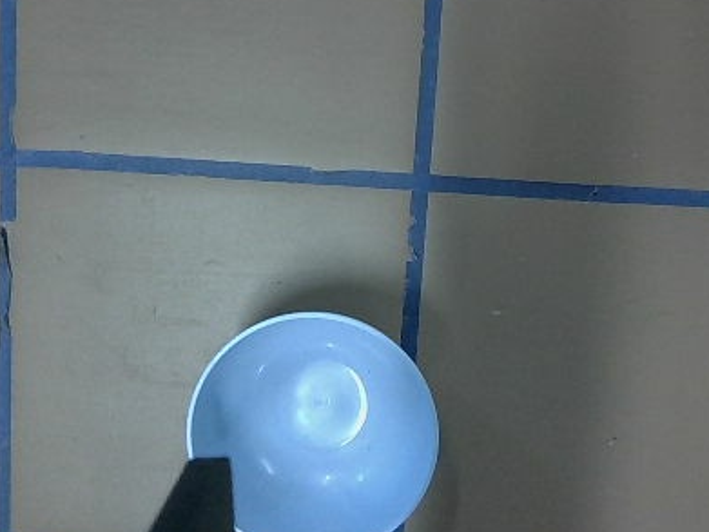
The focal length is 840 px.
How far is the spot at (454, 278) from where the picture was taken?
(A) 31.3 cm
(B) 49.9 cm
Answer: B
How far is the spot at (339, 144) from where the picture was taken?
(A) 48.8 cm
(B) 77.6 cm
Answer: A
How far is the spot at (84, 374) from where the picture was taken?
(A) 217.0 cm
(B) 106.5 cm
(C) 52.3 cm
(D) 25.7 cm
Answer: C
